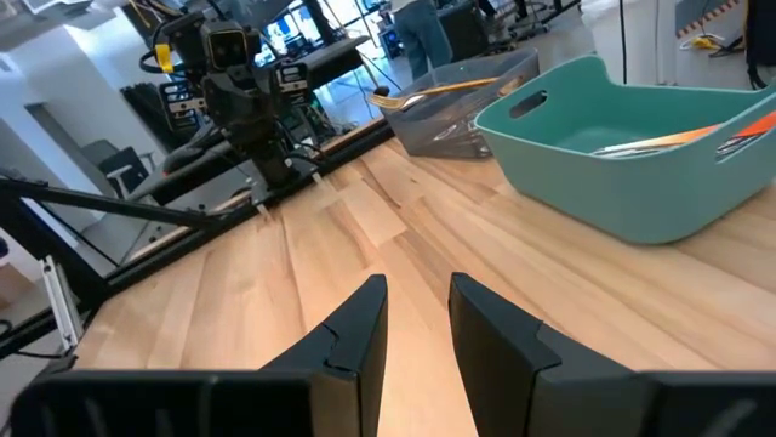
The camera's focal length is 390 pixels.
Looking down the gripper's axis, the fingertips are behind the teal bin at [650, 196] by 5 inches.
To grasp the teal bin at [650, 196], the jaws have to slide right.
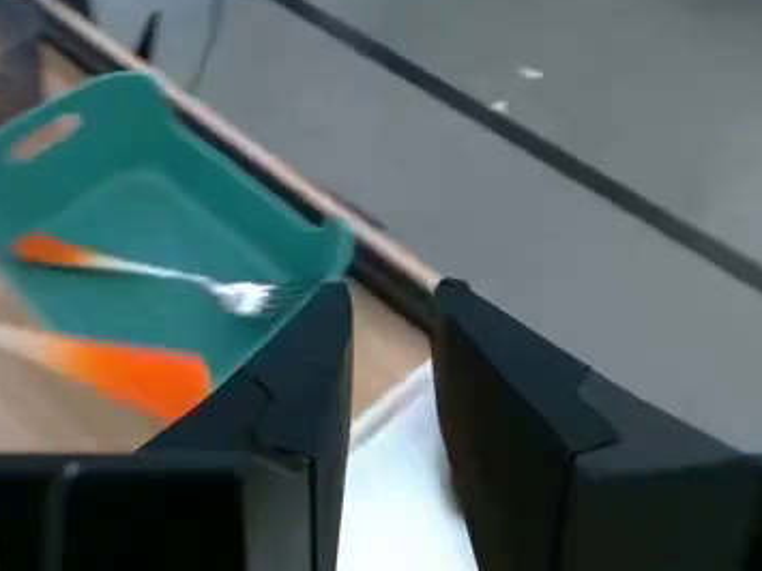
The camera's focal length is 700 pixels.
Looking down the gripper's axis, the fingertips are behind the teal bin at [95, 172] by 13 inches.
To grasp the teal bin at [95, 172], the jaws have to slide left.
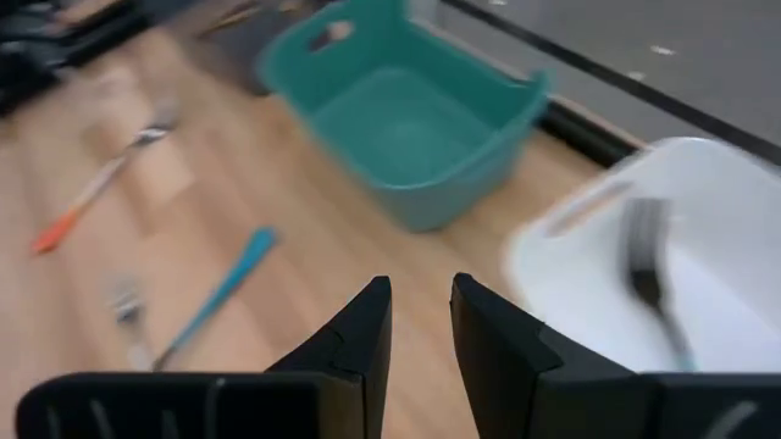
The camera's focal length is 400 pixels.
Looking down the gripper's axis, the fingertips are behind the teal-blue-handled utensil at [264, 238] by 8 inches.
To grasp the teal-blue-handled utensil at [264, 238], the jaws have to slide left.
